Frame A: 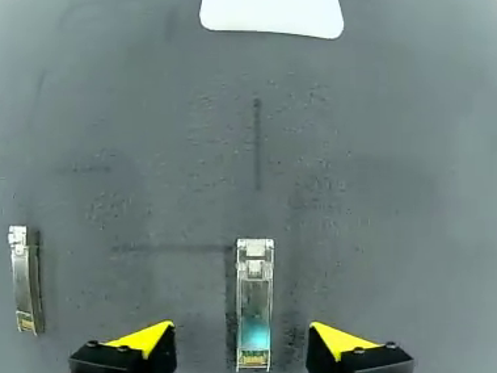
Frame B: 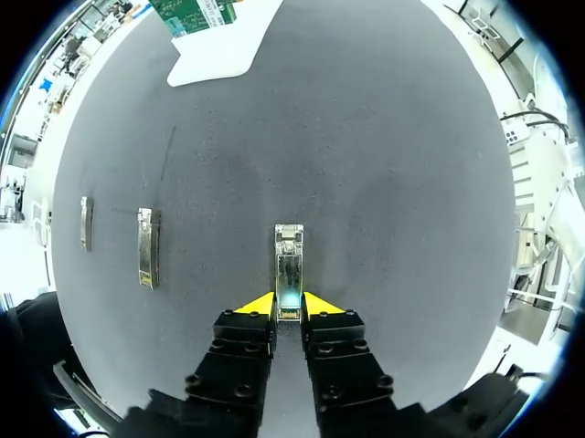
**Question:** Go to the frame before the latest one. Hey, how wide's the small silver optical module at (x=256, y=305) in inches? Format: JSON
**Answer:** {"result_in": 0.6}

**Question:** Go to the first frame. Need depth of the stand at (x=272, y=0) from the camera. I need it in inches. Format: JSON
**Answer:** {"result_in": 4.7}

